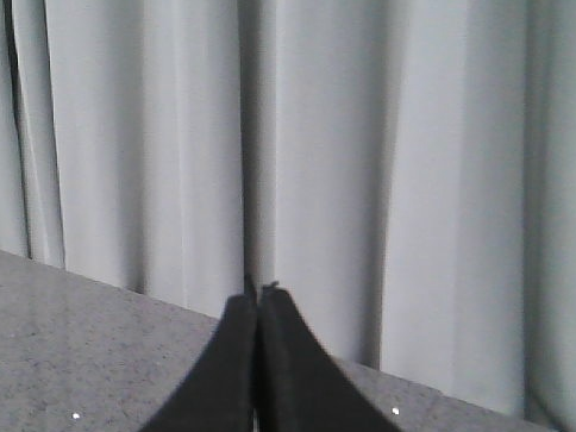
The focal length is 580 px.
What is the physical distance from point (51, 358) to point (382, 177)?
36.1 centimetres

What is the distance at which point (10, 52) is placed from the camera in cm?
71.8

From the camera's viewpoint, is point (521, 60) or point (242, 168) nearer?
point (521, 60)

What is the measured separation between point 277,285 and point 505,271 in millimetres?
217

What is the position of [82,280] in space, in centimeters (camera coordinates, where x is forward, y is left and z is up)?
(72.8, 25.7, -8.0)

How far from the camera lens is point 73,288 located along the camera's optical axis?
0.706 metres

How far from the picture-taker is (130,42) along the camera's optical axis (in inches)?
25.49

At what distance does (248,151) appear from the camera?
60.3 centimetres

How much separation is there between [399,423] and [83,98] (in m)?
0.469

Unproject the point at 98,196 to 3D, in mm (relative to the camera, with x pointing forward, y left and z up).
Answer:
(687, 226, 23)

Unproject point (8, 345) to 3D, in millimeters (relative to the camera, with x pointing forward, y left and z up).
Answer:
(586, 280, -129)

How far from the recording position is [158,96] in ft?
2.167

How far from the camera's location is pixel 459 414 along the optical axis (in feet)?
1.685

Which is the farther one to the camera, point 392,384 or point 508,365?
point 392,384

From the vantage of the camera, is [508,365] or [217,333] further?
[508,365]

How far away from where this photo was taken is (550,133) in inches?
18.70

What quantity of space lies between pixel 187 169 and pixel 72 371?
0.221m

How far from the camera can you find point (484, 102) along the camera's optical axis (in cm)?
44.3

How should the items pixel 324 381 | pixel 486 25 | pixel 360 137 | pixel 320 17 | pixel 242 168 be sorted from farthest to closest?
pixel 242 168 → pixel 360 137 → pixel 320 17 → pixel 486 25 → pixel 324 381

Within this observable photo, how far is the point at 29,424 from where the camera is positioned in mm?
479

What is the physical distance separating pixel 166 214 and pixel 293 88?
0.254m

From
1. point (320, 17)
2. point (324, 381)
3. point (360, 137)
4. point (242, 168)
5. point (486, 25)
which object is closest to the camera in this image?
point (324, 381)

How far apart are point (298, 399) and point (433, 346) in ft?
1.580
